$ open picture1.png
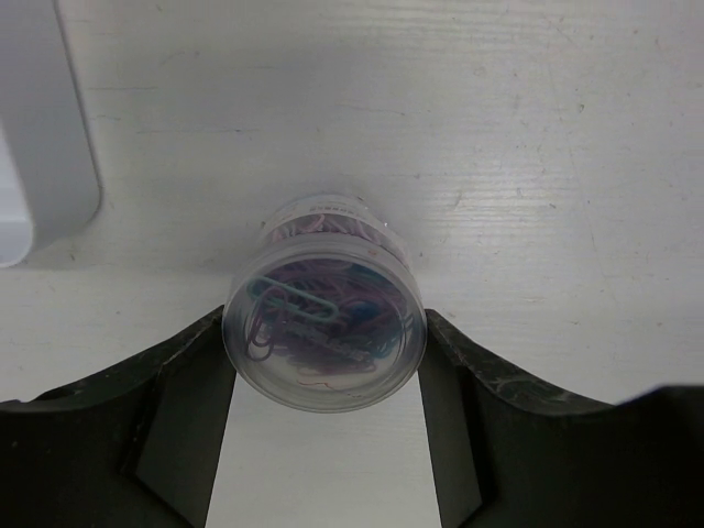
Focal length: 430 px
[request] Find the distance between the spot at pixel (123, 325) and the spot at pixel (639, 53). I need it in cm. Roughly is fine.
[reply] 25
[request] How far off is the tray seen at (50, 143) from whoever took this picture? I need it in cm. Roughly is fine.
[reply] 15
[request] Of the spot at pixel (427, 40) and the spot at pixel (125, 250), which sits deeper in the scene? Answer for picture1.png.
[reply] spot at pixel (125, 250)
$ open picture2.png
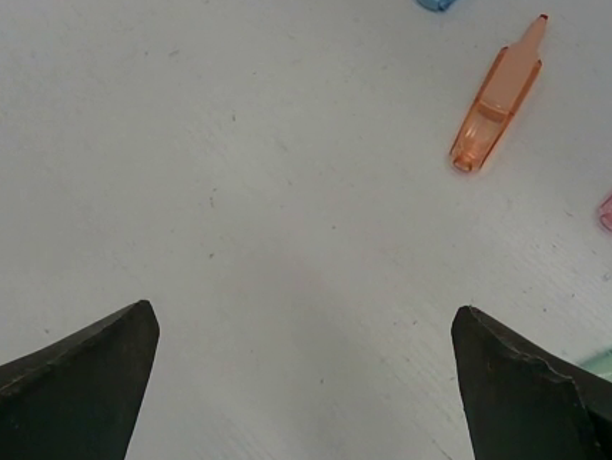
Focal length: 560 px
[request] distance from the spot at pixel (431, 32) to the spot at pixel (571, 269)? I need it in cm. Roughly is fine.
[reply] 17
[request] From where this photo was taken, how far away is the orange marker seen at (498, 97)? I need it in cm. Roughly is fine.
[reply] 32
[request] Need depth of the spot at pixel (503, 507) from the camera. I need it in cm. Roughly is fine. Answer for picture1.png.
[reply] 7
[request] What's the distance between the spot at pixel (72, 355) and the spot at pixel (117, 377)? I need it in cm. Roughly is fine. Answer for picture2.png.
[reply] 2
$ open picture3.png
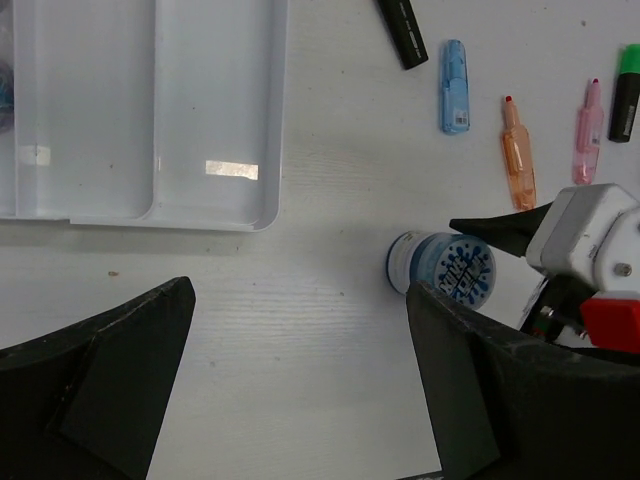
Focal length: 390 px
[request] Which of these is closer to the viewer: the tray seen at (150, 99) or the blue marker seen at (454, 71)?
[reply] tray
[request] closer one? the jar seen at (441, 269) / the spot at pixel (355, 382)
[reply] jar seen at (441, 269)
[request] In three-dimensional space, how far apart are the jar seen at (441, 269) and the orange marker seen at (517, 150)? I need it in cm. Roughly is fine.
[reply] 18
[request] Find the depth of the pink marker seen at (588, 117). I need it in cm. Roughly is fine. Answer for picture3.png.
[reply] 42
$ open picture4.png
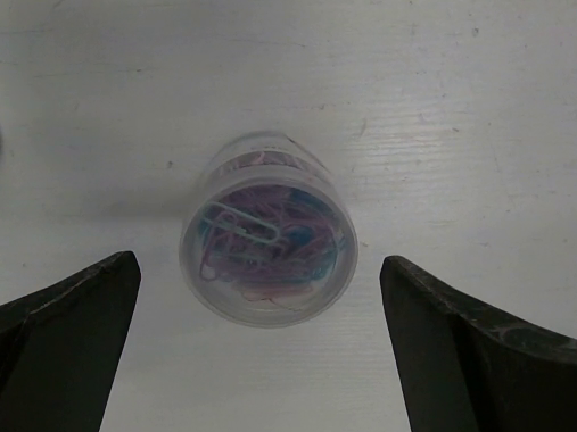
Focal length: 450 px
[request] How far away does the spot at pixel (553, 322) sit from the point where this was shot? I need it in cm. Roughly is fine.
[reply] 24
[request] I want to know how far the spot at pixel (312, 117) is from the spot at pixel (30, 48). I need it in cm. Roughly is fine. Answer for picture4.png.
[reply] 11
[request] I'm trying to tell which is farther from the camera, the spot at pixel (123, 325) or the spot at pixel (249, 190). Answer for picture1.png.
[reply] spot at pixel (123, 325)
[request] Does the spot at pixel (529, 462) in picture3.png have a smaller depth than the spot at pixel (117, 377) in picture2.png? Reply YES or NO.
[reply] YES
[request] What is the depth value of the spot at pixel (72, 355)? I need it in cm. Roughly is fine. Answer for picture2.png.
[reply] 10
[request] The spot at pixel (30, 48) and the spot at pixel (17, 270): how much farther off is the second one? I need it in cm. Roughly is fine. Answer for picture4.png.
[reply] 4
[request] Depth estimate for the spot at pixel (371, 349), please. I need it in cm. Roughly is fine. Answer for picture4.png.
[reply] 24
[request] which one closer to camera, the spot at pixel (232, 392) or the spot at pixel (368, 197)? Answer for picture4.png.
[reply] spot at pixel (368, 197)
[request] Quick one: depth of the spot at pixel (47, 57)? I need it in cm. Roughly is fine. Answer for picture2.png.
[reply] 39
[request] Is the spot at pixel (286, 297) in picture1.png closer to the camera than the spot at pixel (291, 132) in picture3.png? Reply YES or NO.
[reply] YES
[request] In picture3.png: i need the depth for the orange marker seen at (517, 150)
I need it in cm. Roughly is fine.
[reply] 39
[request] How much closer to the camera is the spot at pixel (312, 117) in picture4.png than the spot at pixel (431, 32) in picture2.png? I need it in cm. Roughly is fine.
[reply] 18
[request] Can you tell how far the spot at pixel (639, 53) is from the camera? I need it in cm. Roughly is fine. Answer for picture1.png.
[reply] 15
